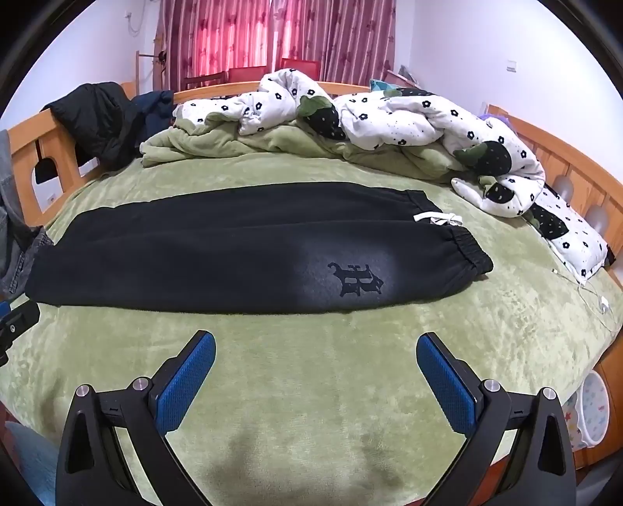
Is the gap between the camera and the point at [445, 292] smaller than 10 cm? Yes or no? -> no
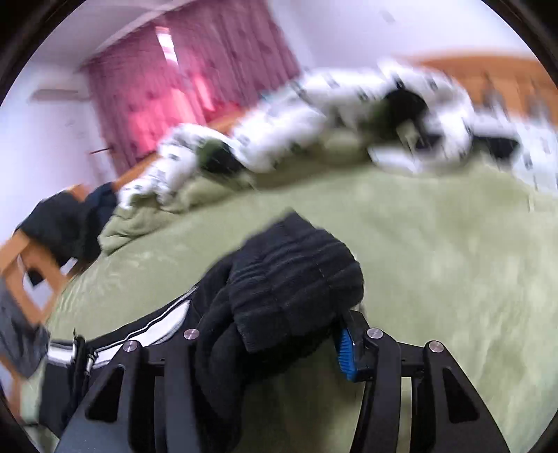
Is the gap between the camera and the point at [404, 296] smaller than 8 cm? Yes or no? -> no
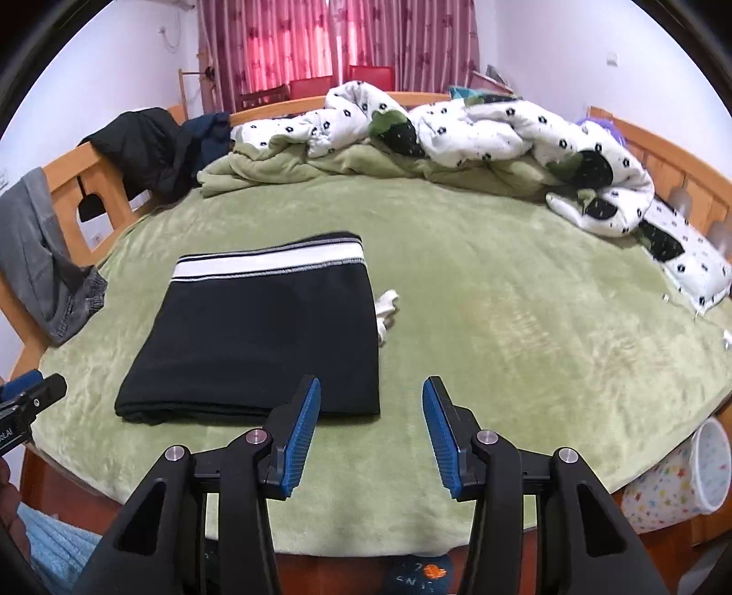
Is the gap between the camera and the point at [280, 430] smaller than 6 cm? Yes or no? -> no
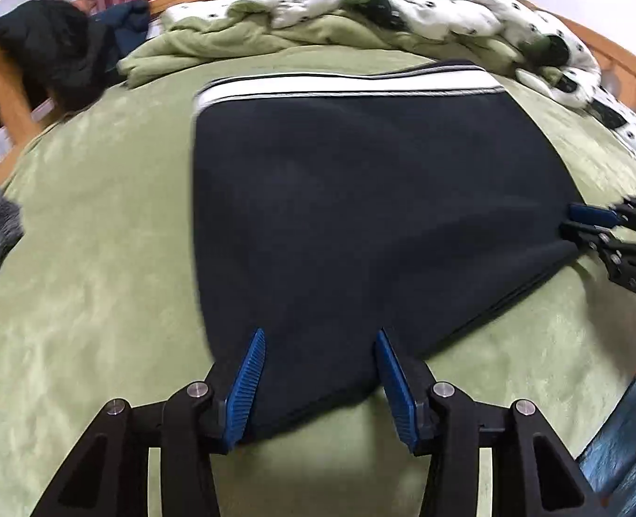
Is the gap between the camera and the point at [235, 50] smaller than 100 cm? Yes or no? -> yes
